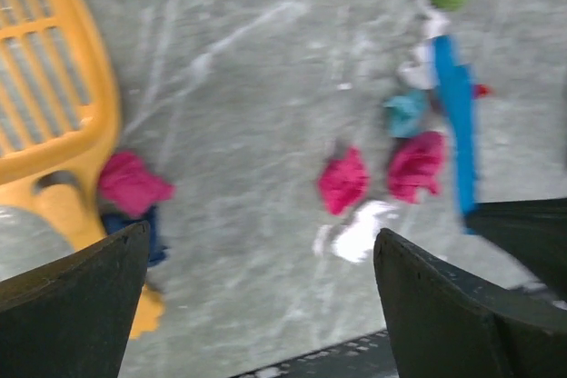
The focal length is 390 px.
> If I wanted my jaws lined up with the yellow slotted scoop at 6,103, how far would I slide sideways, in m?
left by 0.147
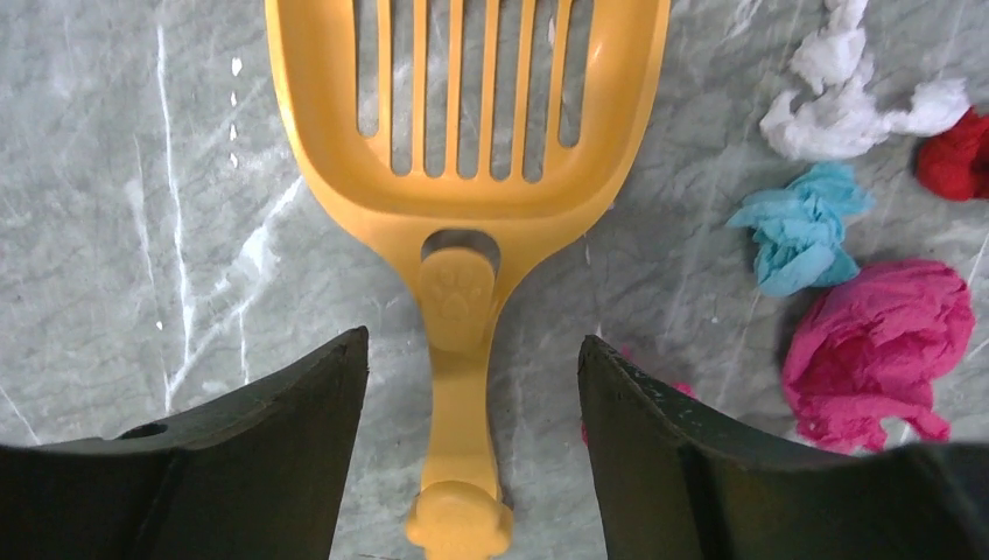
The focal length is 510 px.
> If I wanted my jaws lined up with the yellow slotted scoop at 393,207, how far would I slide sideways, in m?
left by 0.024
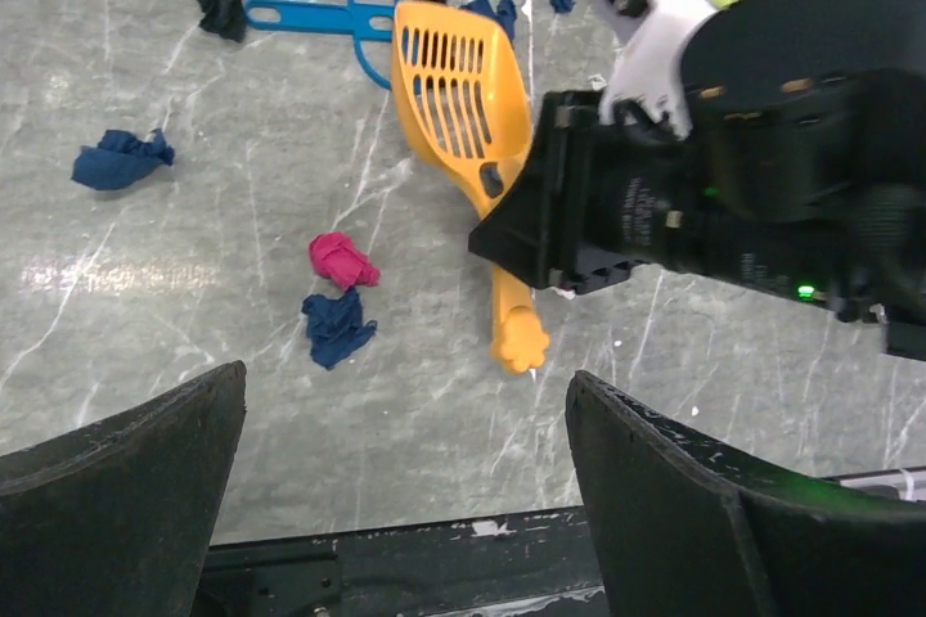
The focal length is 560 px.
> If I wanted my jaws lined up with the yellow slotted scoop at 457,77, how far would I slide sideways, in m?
right by 0.024
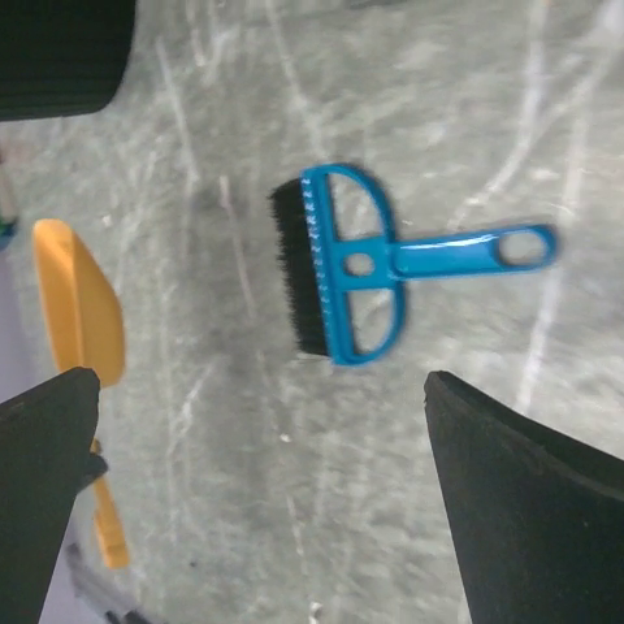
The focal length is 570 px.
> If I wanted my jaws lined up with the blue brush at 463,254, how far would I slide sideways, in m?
right by 0.085
